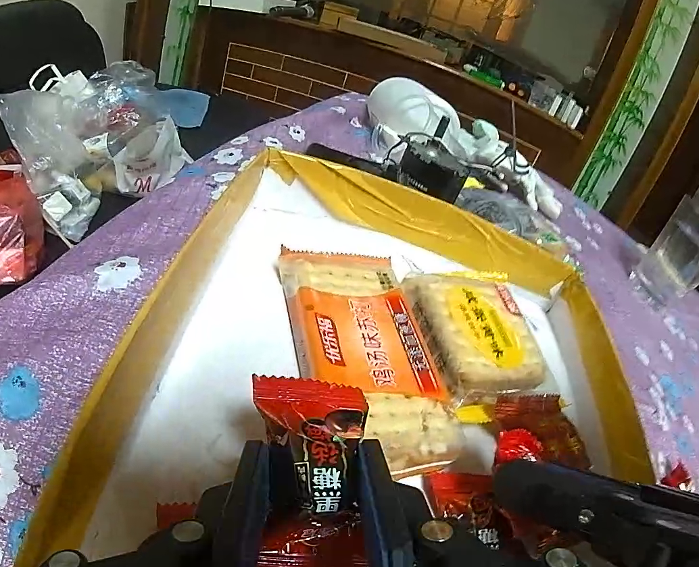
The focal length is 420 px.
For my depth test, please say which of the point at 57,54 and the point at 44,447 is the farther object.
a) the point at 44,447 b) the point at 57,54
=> b
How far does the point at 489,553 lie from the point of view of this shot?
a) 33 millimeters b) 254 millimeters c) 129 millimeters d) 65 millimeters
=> d
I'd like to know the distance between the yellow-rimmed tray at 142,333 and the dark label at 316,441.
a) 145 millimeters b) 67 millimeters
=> b
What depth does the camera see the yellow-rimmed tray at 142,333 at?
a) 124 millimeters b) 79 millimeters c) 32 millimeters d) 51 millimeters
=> a
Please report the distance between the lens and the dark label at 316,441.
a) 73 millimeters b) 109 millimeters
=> b
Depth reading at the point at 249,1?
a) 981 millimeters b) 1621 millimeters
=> a
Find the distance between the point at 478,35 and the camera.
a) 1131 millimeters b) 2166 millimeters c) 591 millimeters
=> a
